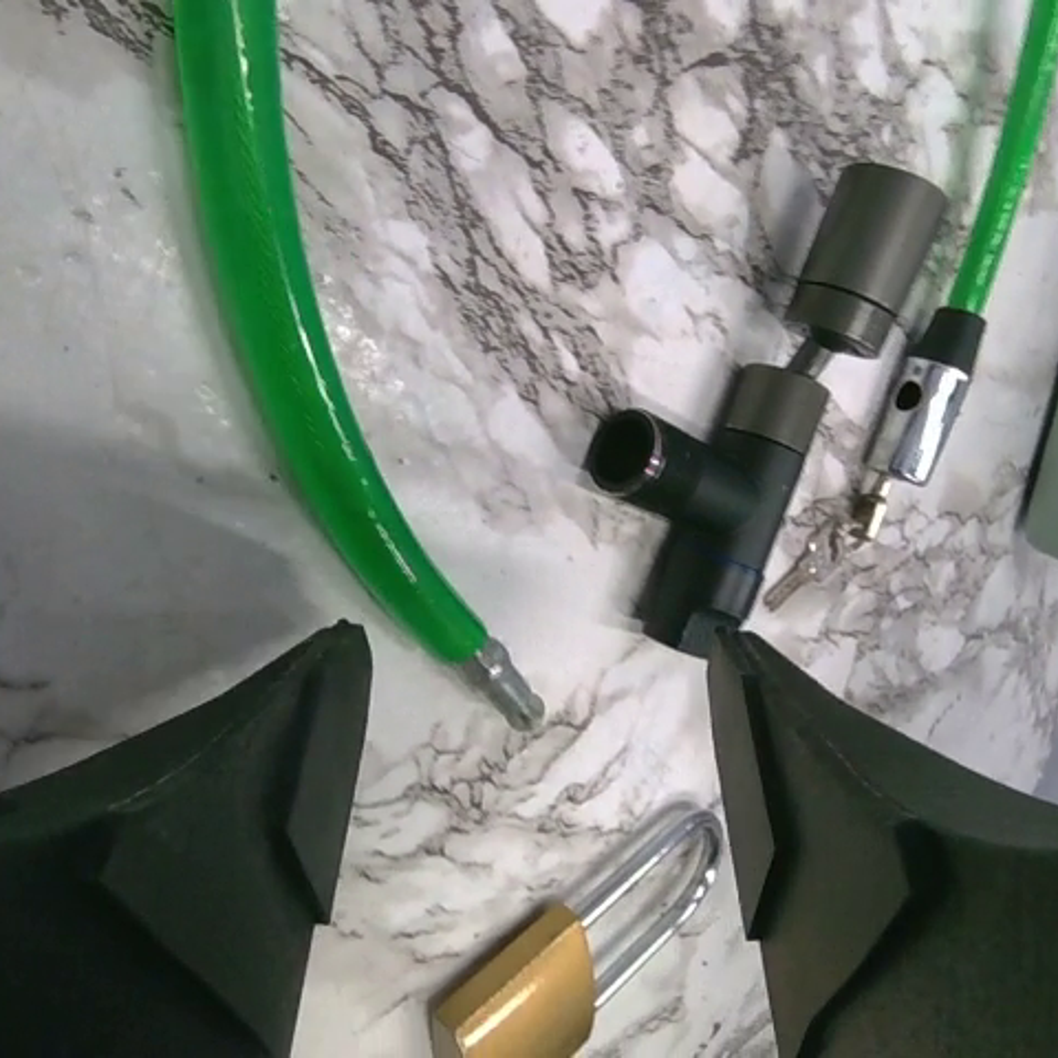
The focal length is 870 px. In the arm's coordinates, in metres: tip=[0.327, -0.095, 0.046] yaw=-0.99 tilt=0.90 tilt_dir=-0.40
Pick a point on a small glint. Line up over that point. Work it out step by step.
Small glint: at (818, 558)
Spot straight below the gripper: (450, 602)
Offset right in the picture ≈ 0.163 m
Offset up in the picture ≈ -0.049 m, after correcting for the viewing angle (in raw pixels, the point is above the landing spot)
Picture right, in the arm's axes = (cos(yaw), sin(yaw)) = (cos(-0.99), sin(-0.99)) = (0.549, -0.836)
Picture up, in the arm's axes = (-sin(yaw), cos(yaw)) = (0.836, 0.549)
Move = offset right × picture right + offset up × picture up = 0.163 × (0.549, -0.836) + (-0.049) × (0.836, 0.549) = (0.049, -0.163) m
New position = tip + move = (0.327, -0.095) + (0.049, -0.163) = (0.376, -0.258) m
Distance to move = √(0.049² + (-0.163)²) = 0.170 m
Lined up before moving (within 0.02 m)? 0.170 ≥ 0.02, so no
